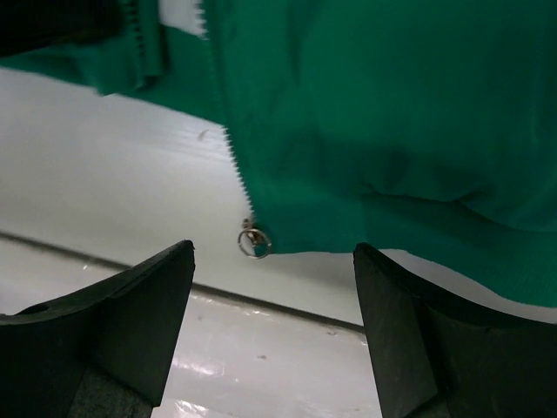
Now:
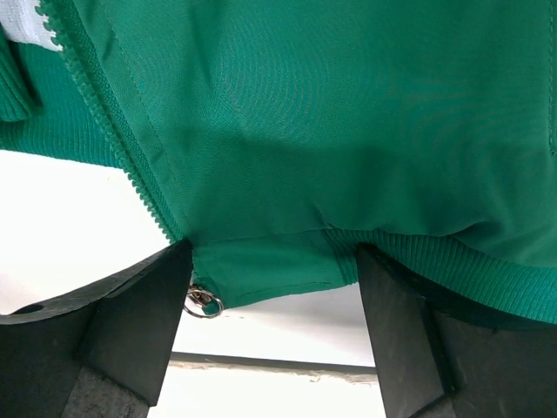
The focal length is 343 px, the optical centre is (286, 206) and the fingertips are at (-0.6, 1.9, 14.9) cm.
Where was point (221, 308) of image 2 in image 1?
[267, 252]
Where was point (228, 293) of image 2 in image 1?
[278, 238]
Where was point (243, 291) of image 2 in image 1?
[290, 239]
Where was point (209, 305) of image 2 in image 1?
[259, 247]
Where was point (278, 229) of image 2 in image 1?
[327, 193]
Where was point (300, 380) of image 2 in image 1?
[319, 332]
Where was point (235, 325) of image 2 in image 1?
[274, 271]
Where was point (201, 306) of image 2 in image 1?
[254, 246]
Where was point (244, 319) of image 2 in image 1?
[282, 267]
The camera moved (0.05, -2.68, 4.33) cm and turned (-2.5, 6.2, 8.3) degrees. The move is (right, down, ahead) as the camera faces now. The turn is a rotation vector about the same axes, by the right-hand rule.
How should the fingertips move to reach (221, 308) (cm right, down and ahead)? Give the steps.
Same point in image 1: (267, 252)
Lens distortion: small
Without the rotation = (267, 252) rotated by (2.5, -6.2, -8.3) degrees = (236, 242)
Disparity in y = 242 - 308 = -66 px
Pixels from centre = 242 - 206 = 36 px
Depth = (focal length * move down - pixels from centre * move ahead) / disparity = (343 * (-2.68) - 36 * 4.33) / (-66) = (-919.24 - 155.88) / (-66) = -1075.12 / (-66) = 16.3 cm
Right of the camera = (x - centre x) * depth / focal length = (221 - 286) * 16.3 / 343 = -3.1 cm
Down from the camera = (y - centre y) * depth / focal length = (308 - 206) * 16.3 / 343 = 4.8 cm
From the fingertips = (right, down, depth) - fingertips = (-3.1, 4.8, 16.3) - (-0.6, 1.9, 14.9) = (-2.5, 2.9, 1.4) cm
Between the fingers? no
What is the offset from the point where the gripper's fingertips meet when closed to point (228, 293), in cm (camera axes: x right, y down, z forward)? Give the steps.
Same point in image 1: (278, 238)
Lens distortion: small
Without the rotation = (278, 238) rotated by (2.5, -6.2, -8.3) degrees = (244, 227)
Disparity in y = 227 - 293 = -66 px
Pixels from centre = 227 - 206 = 21 px
Depth = (focal length * move down - pixels from centre * move ahead) / disparity = (343 * (-2.68) - 21 * 4.33) / (-66) = (-919.24 - 90.93) / (-66) = -1010.17 / (-66) = 15.3 cm
Right of the camera = (x - centre x) * depth / focal length = (228 - 286) * 15.3 / 343 = -2.6 cm
Down from the camera = (y - centre y) * depth / focal length = (293 - 206) * 15.3 / 343 = 3.9 cm
From the fingertips = (right, down, depth) - fingertips = (-2.6, 3.9, 15.3) - (-0.6, 1.9, 14.9) = (-2.0, 2.0, 0.4) cm
Between the fingers? maybe
